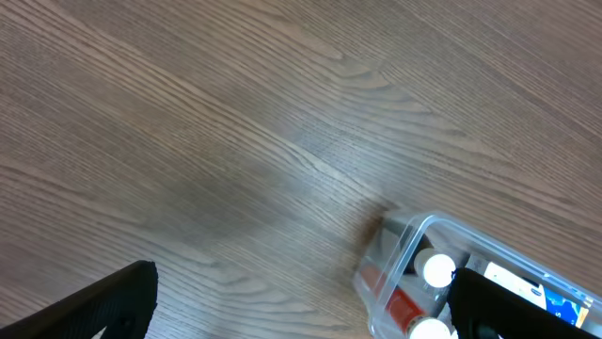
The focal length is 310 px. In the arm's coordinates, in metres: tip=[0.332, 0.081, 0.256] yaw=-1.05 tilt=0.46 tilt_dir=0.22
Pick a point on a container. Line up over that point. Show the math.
Container: at (425, 244)
Where the gripper would land: (268, 194)
Offset right in the image ~ 0.145 m
Offset up in the image ~ -0.039 m
Image right, in the arm's axes = (cos(yaw), sin(yaw)) = (cos(-1.05), sin(-1.05)) = (0.498, -0.867)
Image up, in the arm's axes = (-sin(yaw), cos(yaw)) = (0.867, 0.498)
Move = offset right * image right + offset up * image up = 0.145 * (0.498, -0.867) + (-0.039) * (0.867, 0.498) = (0.038, -0.145) m
Target = tip + move = (0.332, 0.081) + (0.038, -0.145) = (0.370, -0.064) m
Length of the move = sqrt(0.038**2 + (-0.145)**2) = 0.150 m
Lined up already (within 0.02 m)? 0.150 >= 0.02, so no
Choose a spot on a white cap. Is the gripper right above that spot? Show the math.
White cap: at (434, 264)
Where the gripper would land: (268, 194)
Offset right in the image ~ 0.137 m
Offset up in the image ~ -0.049 m
Image right, in the arm's axes = (cos(yaw), sin(yaw)) = (cos(-1.05), sin(-1.05)) = (0.498, -0.867)
Image up, in the arm's axes = (-sin(yaw), cos(yaw)) = (0.867, 0.498)
Move = offset right * image right + offset up * image up = 0.137 * (0.498, -0.867) + (-0.049) * (0.867, 0.498) = (0.026, -0.143) m
Target = tip + move = (0.332, 0.081) + (0.026, -0.143) = (0.358, -0.062) m
Length of the move = sqrt(0.026**2 + (-0.143)**2) = 0.145 m
Lined up (within 0.02 m)? 0.145 >= 0.02, so no
